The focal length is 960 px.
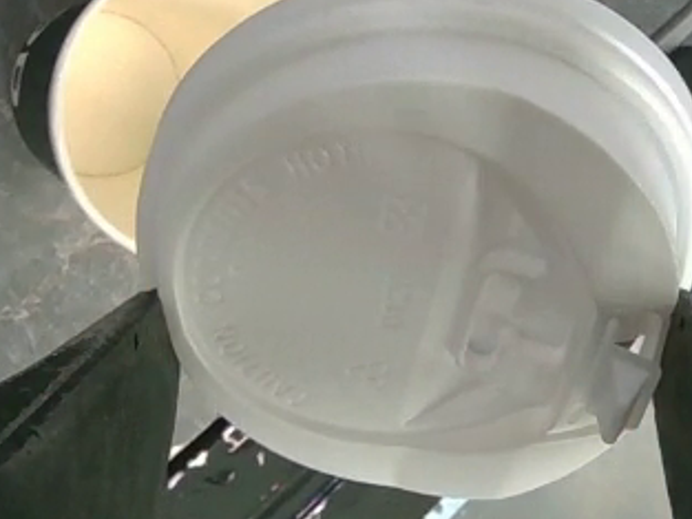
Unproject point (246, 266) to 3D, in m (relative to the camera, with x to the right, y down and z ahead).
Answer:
(-0.014, 0.001, 0.139)

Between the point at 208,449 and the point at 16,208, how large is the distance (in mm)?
130

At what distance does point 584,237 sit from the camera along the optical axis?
13.0cm

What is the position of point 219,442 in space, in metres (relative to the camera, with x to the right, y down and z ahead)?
(-0.052, 0.077, 0.416)

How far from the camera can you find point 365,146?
126 mm

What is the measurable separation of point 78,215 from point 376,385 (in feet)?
0.804

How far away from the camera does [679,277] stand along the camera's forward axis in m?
0.132

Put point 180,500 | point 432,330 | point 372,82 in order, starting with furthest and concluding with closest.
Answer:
point 180,500 > point 432,330 > point 372,82

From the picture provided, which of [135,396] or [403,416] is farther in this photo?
[403,416]

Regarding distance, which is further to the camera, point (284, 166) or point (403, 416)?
point (403, 416)

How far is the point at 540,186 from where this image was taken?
0.414 feet

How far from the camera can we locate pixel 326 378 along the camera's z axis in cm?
14.8

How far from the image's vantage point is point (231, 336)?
14.6 centimetres

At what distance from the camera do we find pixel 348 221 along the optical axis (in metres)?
0.133

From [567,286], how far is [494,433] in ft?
0.095

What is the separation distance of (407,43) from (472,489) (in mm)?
75

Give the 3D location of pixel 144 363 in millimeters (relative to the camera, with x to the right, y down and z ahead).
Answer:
(-26, 13, 130)

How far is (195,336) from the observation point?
5.78 inches

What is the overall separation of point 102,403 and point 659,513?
0.538 metres

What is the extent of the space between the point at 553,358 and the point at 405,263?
0.027m

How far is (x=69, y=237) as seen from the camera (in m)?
0.366

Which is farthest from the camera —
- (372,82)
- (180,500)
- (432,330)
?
(180,500)

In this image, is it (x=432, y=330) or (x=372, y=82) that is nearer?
(x=372, y=82)
